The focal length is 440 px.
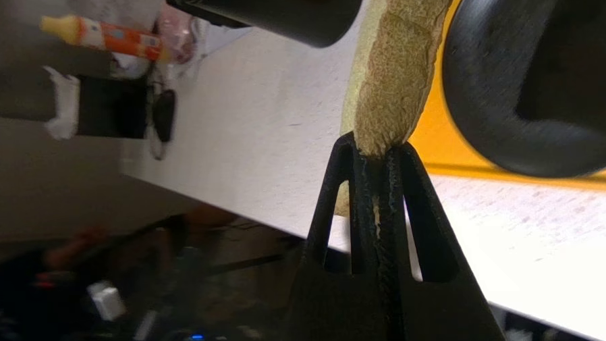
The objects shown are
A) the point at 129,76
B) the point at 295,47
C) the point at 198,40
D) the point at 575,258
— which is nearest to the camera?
the point at 575,258

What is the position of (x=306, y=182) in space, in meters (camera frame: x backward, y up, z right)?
(-0.567, -0.016, 0.005)

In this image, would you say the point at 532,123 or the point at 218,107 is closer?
the point at 532,123

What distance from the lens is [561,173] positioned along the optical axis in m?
0.318

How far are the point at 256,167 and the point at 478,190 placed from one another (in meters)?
0.357

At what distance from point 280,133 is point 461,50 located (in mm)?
293

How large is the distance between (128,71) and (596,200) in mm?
1015

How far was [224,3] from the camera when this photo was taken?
1.516ft

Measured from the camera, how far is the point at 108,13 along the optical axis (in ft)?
2.980

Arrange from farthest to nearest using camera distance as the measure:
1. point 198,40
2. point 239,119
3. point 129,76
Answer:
point 129,76
point 198,40
point 239,119

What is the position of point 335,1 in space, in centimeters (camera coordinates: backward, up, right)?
(-50.6, 19.7, 3.7)

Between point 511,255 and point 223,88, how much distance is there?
53.1 cm

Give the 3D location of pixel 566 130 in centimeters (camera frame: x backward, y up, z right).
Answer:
(-31.7, 3.0, 19.9)

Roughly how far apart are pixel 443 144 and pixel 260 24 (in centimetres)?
25.4

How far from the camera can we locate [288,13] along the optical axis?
49.3 cm

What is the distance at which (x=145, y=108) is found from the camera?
1.127 meters

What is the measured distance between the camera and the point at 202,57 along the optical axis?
80.0cm

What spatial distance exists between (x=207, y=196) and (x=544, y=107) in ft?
1.905

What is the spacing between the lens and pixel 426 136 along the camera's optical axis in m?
0.427

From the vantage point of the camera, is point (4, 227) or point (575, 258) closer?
point (575, 258)

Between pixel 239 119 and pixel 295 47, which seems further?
pixel 239 119

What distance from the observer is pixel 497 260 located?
371mm

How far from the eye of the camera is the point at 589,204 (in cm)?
31.6
